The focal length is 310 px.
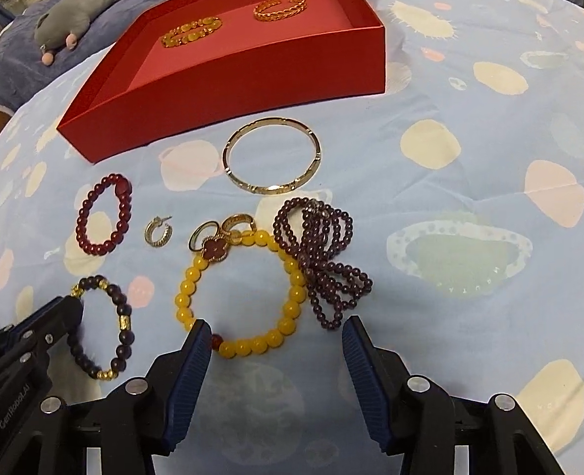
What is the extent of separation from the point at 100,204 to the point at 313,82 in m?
0.172

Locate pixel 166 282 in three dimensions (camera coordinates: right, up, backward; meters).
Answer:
(-0.067, -0.024, -0.153)

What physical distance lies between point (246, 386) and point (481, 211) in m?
0.137

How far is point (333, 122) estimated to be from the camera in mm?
175

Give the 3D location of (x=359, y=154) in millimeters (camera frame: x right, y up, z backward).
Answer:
(37, 45, -161)

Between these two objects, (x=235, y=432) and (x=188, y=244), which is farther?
(x=188, y=244)

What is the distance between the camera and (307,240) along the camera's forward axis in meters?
0.141

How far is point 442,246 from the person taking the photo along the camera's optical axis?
129 millimetres

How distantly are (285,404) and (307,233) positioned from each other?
7.7cm

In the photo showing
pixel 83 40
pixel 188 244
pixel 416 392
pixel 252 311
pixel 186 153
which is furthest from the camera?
pixel 83 40

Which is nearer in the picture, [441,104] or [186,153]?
[441,104]

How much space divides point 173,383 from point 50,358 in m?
0.153

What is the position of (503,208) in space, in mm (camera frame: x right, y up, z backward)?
(107, 15, -128)

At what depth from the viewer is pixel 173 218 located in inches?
6.72

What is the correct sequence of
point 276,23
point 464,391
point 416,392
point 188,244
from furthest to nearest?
point 276,23 > point 188,244 > point 464,391 > point 416,392

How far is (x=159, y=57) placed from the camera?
28.7cm

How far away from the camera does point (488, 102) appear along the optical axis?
0.523ft

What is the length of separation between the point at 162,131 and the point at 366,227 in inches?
6.20

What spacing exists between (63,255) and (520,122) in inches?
13.13

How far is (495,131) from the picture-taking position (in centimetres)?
14.9

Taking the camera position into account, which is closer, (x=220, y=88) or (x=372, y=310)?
(x=372, y=310)

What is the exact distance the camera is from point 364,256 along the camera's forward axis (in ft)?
0.445

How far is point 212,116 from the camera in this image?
0.629ft
